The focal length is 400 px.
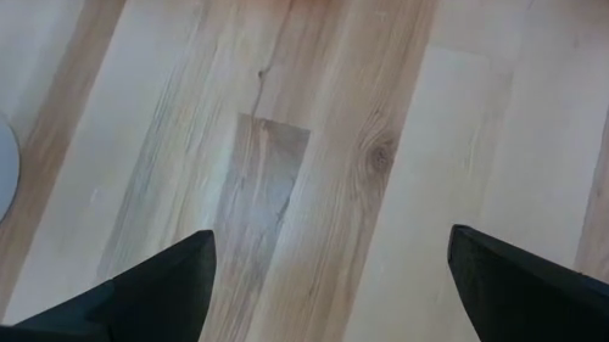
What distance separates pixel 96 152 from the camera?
0.714ft

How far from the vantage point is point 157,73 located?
8.72 inches

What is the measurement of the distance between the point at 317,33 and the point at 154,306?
0.177 meters

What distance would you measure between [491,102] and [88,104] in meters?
0.218

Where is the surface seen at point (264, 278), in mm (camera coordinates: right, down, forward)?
(-20, 53, 193)

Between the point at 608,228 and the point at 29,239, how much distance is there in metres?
0.291

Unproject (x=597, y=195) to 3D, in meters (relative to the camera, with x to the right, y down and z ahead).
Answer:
(0.132, 0.011, 0.180)

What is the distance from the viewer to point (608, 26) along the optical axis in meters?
0.193

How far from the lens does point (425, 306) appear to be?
0.595 feet

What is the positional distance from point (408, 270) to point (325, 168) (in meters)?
0.063

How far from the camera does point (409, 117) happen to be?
0.198 m

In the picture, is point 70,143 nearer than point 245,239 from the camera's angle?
No

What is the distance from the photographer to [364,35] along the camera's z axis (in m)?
0.209

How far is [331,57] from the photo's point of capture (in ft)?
0.687

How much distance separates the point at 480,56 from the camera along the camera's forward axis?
0.653 feet

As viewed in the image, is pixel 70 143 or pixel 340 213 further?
pixel 70 143

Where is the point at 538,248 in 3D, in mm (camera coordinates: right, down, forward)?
(106, 35, 180)

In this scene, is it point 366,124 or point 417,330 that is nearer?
point 417,330

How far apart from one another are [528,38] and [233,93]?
0.152 metres

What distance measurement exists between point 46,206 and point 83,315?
0.628 feet

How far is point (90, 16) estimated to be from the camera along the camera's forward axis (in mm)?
235
